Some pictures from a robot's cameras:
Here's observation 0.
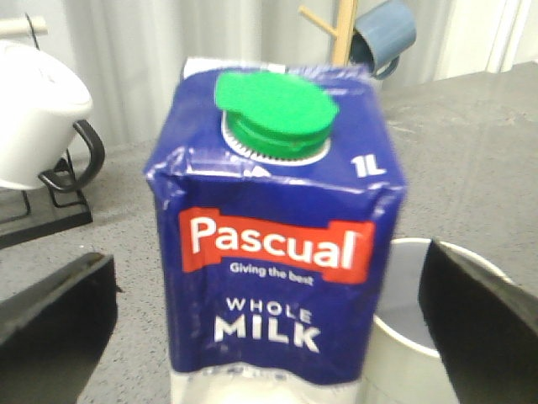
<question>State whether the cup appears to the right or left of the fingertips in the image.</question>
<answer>Left</answer>
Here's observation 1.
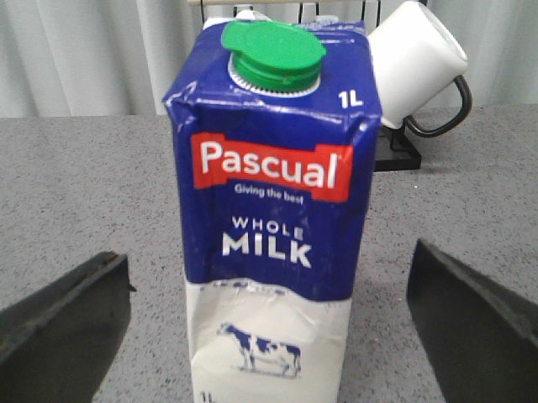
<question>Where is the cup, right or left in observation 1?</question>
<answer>Right</answer>
